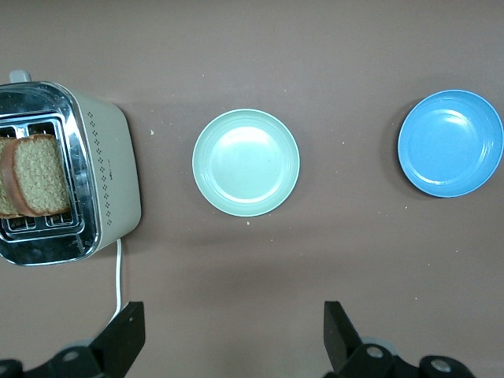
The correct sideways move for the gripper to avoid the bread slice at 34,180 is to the right.
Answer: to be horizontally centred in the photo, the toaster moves right.
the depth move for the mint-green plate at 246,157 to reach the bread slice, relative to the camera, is closer
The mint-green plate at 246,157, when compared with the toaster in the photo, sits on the right.
